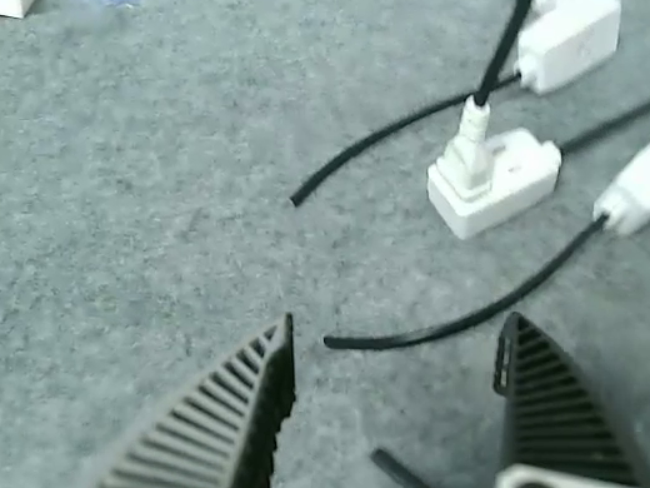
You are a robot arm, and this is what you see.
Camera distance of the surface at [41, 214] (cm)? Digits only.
28.7
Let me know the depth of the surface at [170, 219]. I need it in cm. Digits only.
27.1
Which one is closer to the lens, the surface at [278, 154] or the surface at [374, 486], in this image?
surface at [374, 486]
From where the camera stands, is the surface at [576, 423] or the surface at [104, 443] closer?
surface at [576, 423]
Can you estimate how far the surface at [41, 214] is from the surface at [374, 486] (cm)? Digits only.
20.7
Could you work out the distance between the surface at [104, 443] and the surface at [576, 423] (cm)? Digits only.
18.3
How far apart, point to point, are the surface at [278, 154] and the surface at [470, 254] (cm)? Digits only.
11.0
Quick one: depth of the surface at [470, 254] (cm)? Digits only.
23.4
